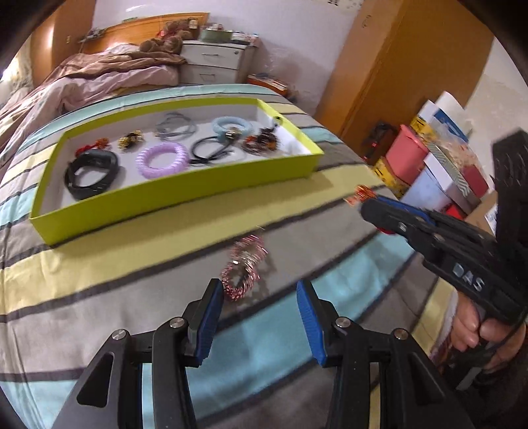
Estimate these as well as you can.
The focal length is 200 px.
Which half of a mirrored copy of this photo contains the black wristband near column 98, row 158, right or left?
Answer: Right
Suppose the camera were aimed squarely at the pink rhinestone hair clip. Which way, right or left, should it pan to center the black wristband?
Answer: Left
